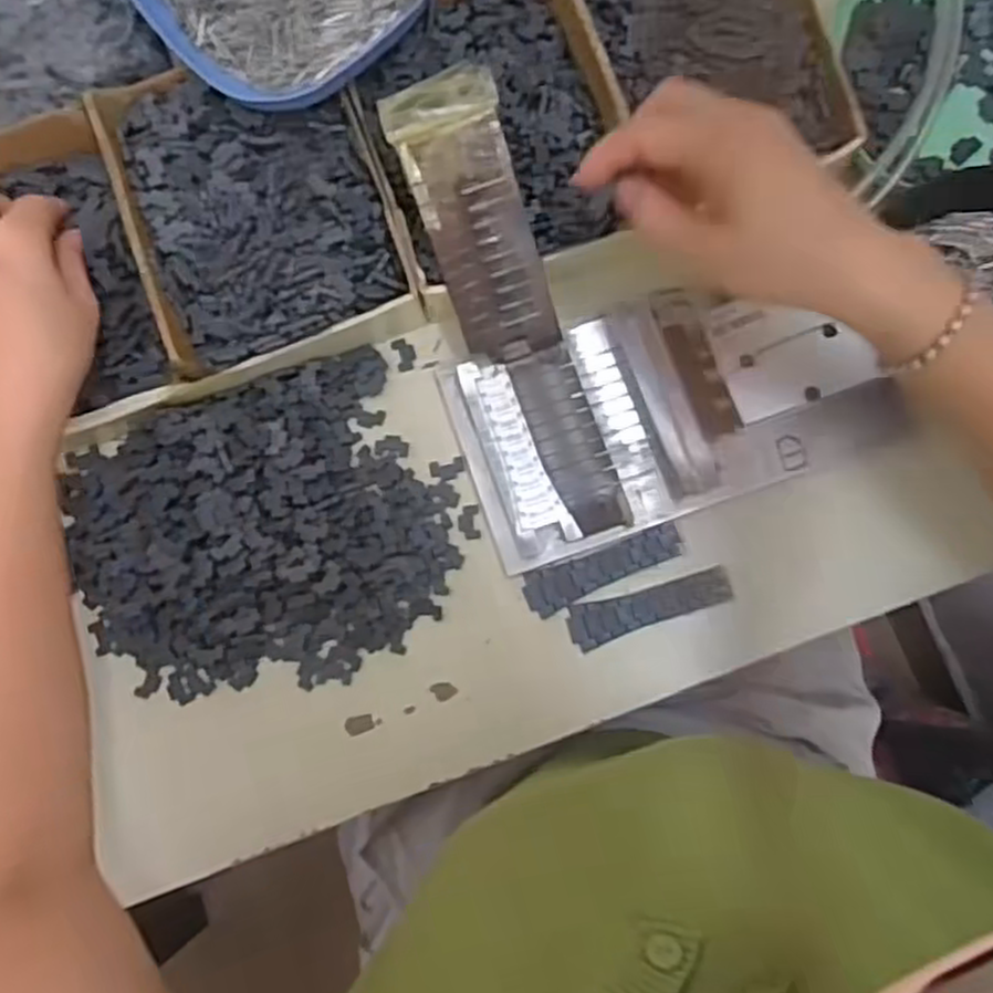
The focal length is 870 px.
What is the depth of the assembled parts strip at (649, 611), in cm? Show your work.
Edges: (568, 632), (727, 576)
Physical size: about 8.9 cm
Size in the image = sqrt((727 - 568)^2 + (632 - 576)^2) = 169 px
Depth = focal length * physical size / size in the image = 870 * 8.9 / 169 = 45.8 cm
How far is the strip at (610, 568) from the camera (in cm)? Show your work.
Edges: (524, 598), (681, 542)
Physical size: about 8.8 cm
Size in the image = sqrt((681 - 524)^2 + (598 - 542)^2) = 167 px
Depth = focal length * physical size / size in the image = 870 * 8.8 / 167 = 45.8 cm
